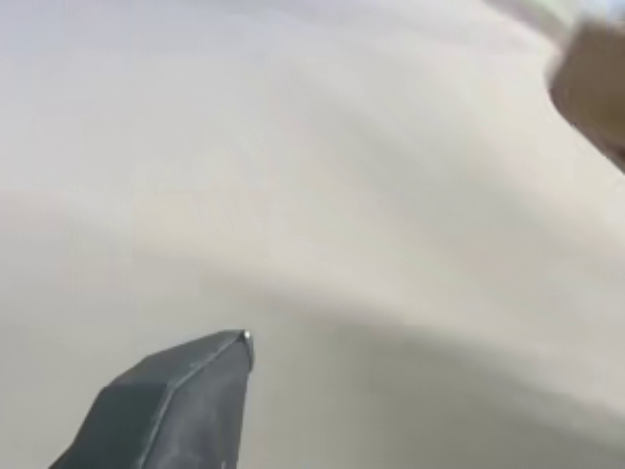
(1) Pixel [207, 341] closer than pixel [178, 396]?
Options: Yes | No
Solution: No
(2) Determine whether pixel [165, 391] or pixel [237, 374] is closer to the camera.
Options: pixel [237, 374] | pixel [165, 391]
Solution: pixel [165, 391]
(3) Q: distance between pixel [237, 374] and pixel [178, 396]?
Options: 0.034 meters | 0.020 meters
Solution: 0.020 meters
